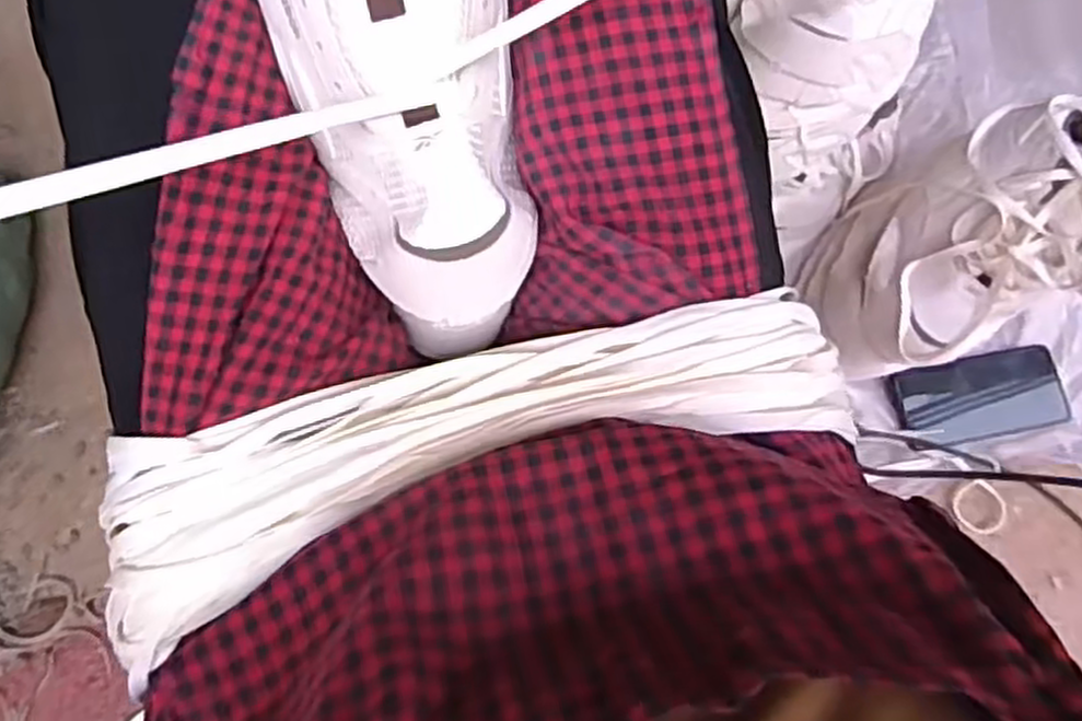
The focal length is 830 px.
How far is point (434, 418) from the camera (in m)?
0.33
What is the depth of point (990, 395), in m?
0.77
